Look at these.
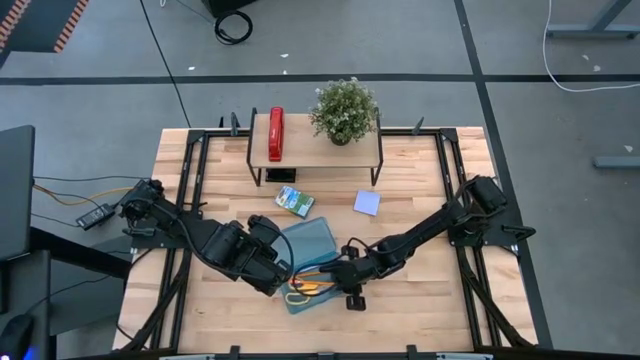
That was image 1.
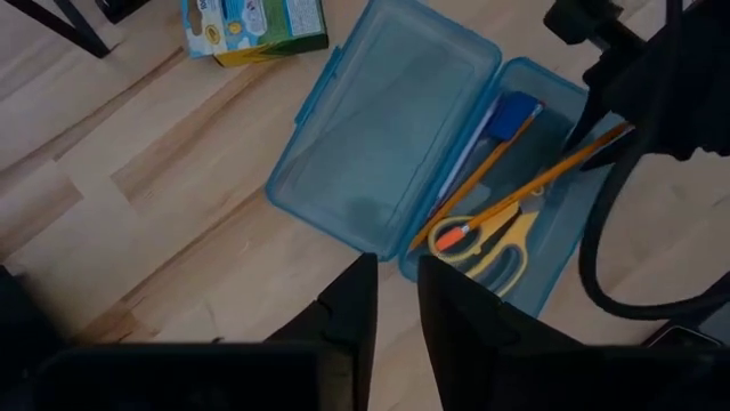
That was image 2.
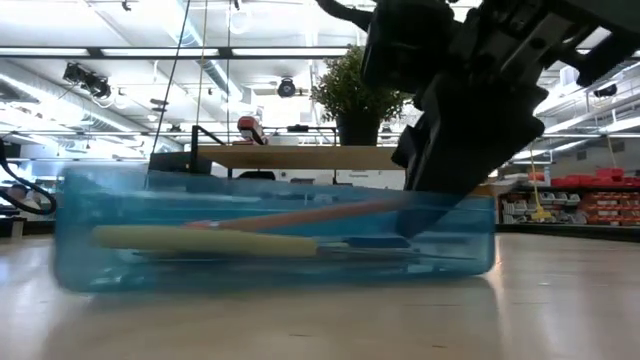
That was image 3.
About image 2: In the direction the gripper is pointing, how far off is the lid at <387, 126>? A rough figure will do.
25 cm.
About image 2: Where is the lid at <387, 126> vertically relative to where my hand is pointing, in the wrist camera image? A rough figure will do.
1 cm up.
